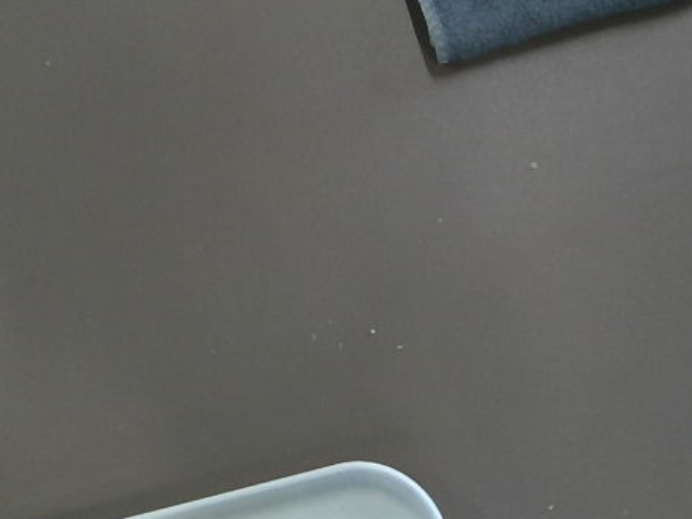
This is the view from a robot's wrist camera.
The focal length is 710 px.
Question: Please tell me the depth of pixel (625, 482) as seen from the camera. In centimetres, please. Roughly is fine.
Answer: About 27 centimetres.

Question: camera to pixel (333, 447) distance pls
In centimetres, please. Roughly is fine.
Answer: About 29 centimetres.

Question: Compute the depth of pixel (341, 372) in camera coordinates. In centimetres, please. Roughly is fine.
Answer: About 29 centimetres.

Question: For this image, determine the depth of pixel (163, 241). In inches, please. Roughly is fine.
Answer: About 12 inches.

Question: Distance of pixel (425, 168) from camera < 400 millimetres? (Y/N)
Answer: Y.

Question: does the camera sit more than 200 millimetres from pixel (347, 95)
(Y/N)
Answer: Y.

